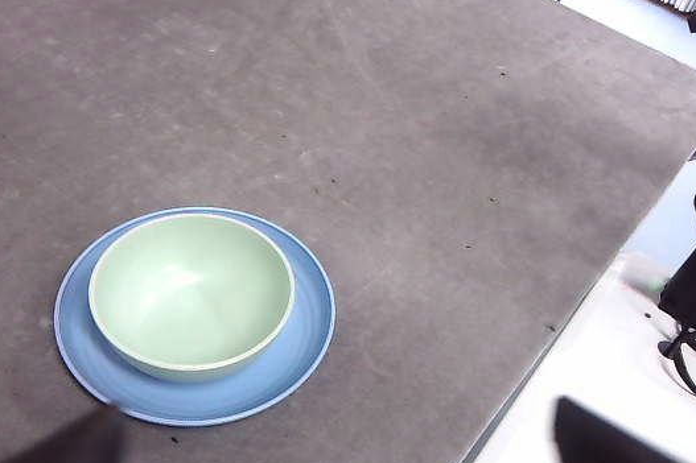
* **real distance the green bowl near (193, 293) to the blue plate near (304, 337):** 96 mm
* **estimated depth of the green bowl near (193, 293):** 476 mm
